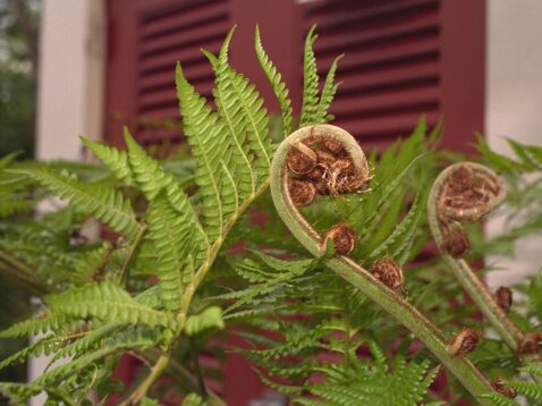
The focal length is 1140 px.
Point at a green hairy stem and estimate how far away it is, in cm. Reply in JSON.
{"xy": [356, 270], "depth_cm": 67.9}
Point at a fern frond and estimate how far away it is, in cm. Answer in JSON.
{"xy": [208, 157], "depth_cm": 67.1}
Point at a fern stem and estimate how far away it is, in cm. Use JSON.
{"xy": [473, 277], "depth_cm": 79.1}
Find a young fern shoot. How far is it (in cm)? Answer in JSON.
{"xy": [338, 242], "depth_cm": 67.1}
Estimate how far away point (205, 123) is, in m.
0.67
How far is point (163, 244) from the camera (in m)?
0.65
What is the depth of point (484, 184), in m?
0.80
